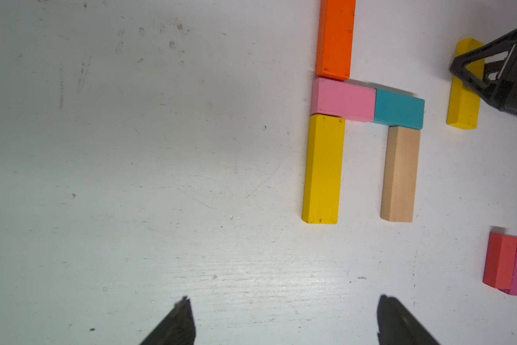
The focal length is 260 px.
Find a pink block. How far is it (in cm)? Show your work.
Pixel: (339, 99)
Endpoints: (311, 95), (375, 104)
Size in pixels = √((375 - 311)² + (104 - 95)²) = 65 px
Physical size ≈ 6.1 cm
Depth = focal length · physical size / size in pixels = 260 · 6.1 / 65 = 24.4 cm
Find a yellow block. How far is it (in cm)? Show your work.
Pixel: (327, 126)
Endpoints: (306, 168), (340, 171)
Size in pixels = √((340 - 306)² + (171 - 168)²) = 34 px
Physical size ≈ 3.1 cm
Depth = focal length · physical size / size in pixels = 260 · 3.1 / 34 = 23.7 cm
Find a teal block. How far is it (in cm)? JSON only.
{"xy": [399, 109], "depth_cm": 25.2}
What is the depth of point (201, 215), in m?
0.210
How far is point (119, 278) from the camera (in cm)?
19.3
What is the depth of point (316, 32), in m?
0.236
